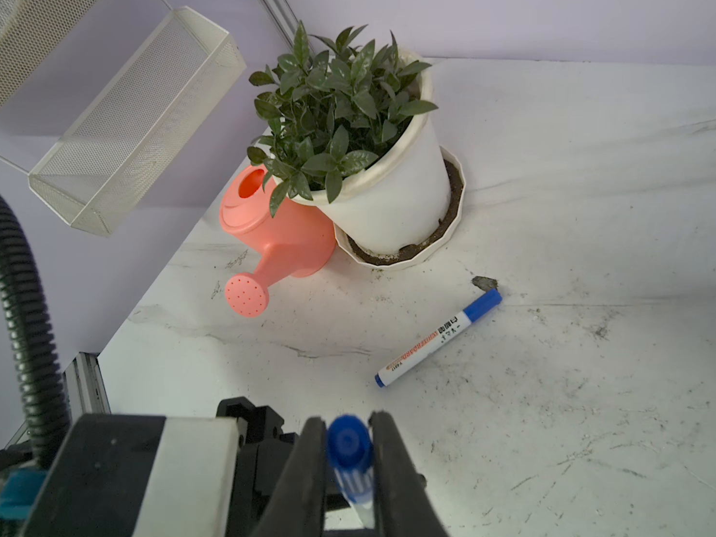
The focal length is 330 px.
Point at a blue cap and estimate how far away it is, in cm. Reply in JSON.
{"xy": [491, 298], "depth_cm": 29.3}
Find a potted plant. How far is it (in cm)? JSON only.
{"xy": [372, 125], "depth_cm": 25.5}
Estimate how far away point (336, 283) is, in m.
0.402
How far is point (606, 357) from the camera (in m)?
0.246
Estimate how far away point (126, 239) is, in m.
0.604
